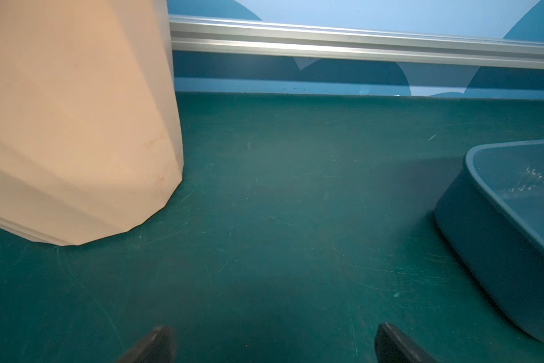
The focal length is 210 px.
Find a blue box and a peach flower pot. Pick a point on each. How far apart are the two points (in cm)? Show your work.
Blue box: at (502, 258), depth ≈ 14.9 cm
Peach flower pot: at (72, 115), depth ≈ 10.4 cm
Gap across the image ≈ 26.9 cm
Depth gap = 14.9 - 10.4 = 4.5 cm
Distance = √(gap across the image² + depth gap²) = √(26.9² + 4.5²) = 27.3 cm
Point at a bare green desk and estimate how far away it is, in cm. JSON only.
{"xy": [270, 215], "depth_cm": 20.7}
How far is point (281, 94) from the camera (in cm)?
35.6
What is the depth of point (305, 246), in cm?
18.9
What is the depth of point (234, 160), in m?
0.249
